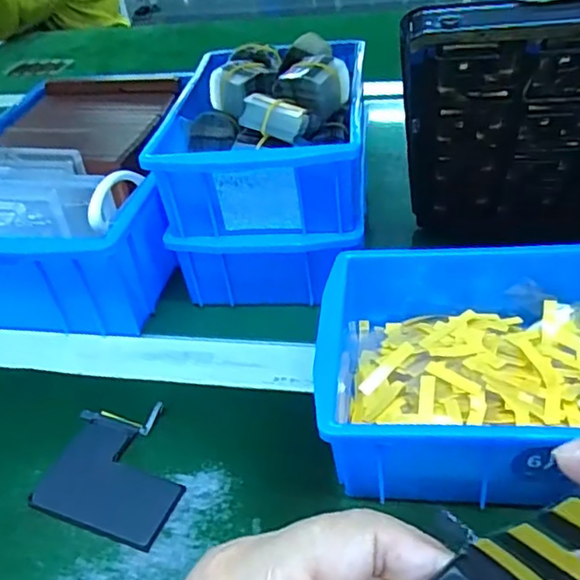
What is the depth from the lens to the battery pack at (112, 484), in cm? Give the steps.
Edge pixels: (161, 402), (84, 529)
True size parallel to the image plane ≈ 8.2 cm
Size in pixels = √((161 - 84)² + (529 - 402)²) = 149 px
Focal length ≈ 610 px
Depth = focal length · true size / size in pixels = 610 · 8.2 / 149 = 33.6 cm
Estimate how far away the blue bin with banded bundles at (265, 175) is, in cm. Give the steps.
Edge pixels: (139, 154), (362, 154)
True size parallel to the image plane ≈ 15.8 cm
Size in pixels = 362 - 139 = 223 px
Depth = focal length · true size / size in pixels = 610 · 15.8 / 223 = 43.2 cm
